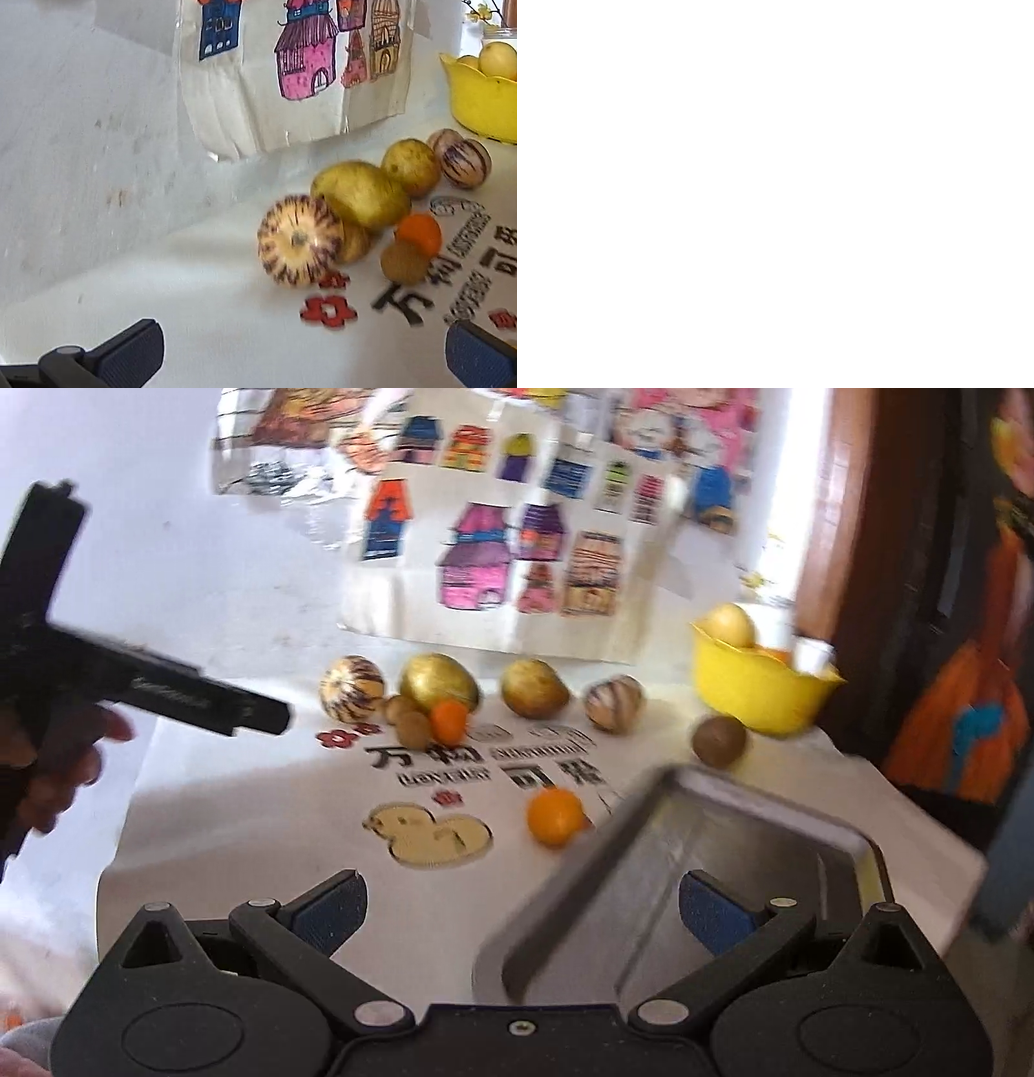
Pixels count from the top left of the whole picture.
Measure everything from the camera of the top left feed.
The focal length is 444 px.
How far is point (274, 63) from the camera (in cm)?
33.4
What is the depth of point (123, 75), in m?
0.238
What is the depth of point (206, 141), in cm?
27.9
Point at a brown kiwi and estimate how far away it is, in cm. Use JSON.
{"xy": [403, 262], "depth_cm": 26.0}
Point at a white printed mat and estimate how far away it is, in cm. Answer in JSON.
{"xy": [240, 364], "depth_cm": 20.0}
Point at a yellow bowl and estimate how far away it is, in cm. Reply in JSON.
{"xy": [506, 107], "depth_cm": 51.7}
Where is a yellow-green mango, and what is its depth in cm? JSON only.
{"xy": [360, 194], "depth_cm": 28.6}
